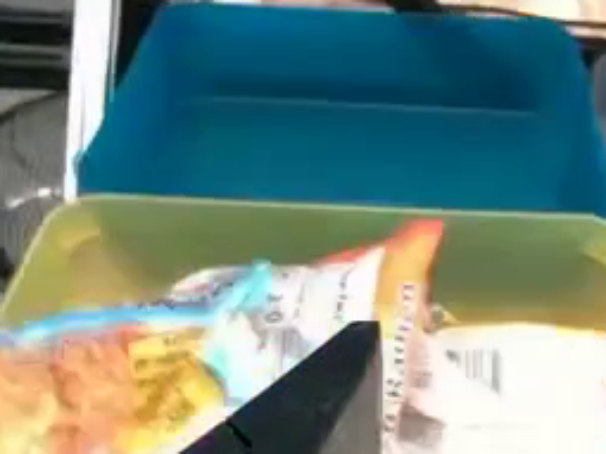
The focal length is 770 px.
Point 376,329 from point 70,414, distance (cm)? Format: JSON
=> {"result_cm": 15.4}
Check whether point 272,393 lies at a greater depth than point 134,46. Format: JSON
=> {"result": false}
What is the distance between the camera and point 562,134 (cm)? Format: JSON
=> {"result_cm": 44.8}
